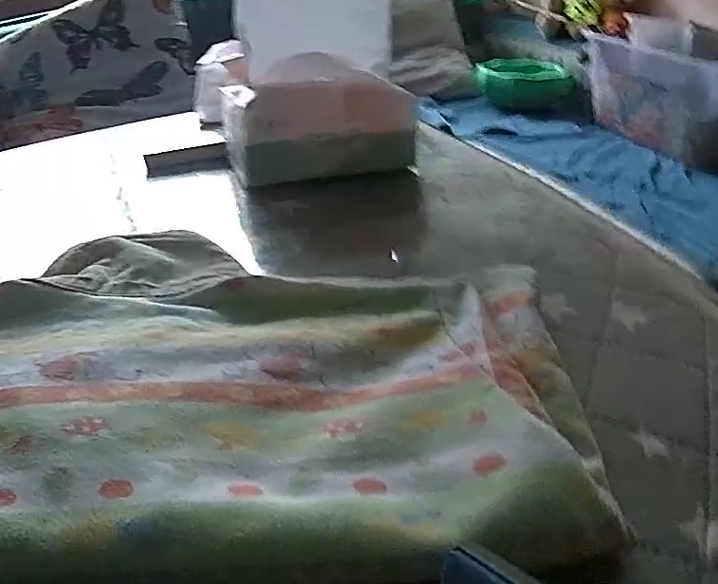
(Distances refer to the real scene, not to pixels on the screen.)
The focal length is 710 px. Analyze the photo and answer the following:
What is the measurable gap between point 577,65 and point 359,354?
72.50 inches

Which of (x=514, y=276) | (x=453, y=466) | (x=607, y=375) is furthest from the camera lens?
(x=514, y=276)

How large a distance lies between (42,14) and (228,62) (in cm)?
171.0

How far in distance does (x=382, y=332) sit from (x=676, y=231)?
1083 millimetres

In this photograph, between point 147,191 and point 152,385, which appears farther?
point 147,191

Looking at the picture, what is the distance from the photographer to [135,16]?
183.2 cm

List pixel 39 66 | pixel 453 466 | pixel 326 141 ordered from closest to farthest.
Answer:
1. pixel 453 466
2. pixel 326 141
3. pixel 39 66

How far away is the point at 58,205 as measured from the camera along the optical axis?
0.463 m

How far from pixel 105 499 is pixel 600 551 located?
14.2cm

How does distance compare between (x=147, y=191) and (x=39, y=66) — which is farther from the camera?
(x=39, y=66)

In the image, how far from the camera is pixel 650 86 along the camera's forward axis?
1.549 metres

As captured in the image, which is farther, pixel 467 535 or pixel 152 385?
pixel 152 385

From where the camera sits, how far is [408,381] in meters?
0.243

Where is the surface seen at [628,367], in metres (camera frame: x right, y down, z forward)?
(0.114, 0.028, 0.280)

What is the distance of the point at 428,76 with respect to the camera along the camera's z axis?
6.514ft

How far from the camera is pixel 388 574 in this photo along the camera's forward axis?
175mm

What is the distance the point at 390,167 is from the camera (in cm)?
48.3

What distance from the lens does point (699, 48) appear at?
147.6 cm

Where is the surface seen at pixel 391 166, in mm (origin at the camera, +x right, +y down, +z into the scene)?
(24, -86, 483)

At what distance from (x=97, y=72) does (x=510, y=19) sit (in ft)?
4.357

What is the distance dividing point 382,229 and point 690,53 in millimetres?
1427

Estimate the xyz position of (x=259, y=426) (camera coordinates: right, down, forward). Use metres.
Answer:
(-0.031, 0.042, 0.218)

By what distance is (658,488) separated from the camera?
0.217 m
